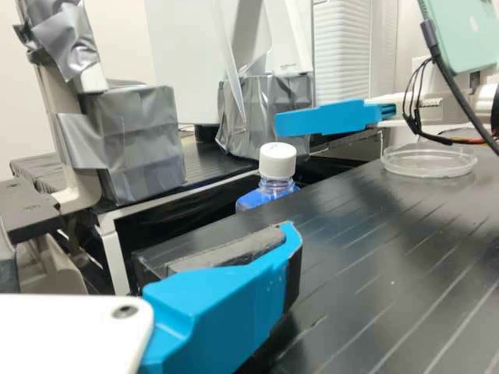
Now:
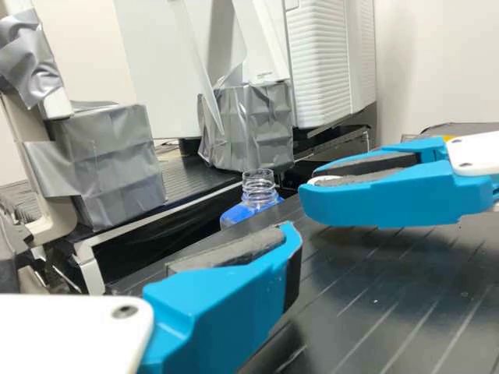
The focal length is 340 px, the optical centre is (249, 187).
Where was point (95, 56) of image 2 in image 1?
[116, 38]
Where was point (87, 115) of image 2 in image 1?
[119, 92]
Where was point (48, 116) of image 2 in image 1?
[84, 90]
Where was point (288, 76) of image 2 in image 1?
[310, 69]
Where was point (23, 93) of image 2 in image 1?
[62, 65]
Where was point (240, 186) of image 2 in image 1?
[257, 173]
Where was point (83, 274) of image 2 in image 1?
[103, 245]
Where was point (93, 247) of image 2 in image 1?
[115, 220]
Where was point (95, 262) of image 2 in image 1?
[116, 234]
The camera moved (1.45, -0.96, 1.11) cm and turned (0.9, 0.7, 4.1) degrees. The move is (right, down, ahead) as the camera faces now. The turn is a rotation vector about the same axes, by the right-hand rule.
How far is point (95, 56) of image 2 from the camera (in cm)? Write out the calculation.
Same point in image 1: (116, 38)
Lens distortion: small
With the camera's turn undone = (116, 38) rotated by (-0.9, -0.7, -4.1) degrees = (102, 54)
Parallax in x = 102 - 95 = 7 px, too small to triangulate
Estimated depth ≈ 92.9 cm
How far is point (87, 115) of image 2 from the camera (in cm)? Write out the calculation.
Same point in image 1: (119, 92)
Lens distortion: small
With the camera's turn undone = (119, 92) rotated by (-0.9, -0.7, -4.1) degrees = (108, 107)
Parallax in x = 108 - 87 = 21 px
Pixels from centre = 108 - 249 = -141 px
Depth = (focal length × move right - pixels from centre × move ahead) / parallax = (340 × 1.45 - (-141) × 1.11) / 21 = (493 - (-156.51)) / 21 = 649.51 / 21 = 30.9 cm
